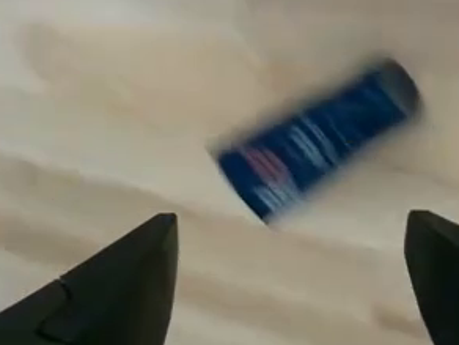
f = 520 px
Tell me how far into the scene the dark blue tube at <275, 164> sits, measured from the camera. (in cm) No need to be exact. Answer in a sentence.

The distance between the camera and the dark blue tube at <275, 164> comes out to 24 centimeters.

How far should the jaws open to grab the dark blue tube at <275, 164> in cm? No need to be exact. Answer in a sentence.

The real width of the dark blue tube at <275, 164> is roughly 3 centimeters.

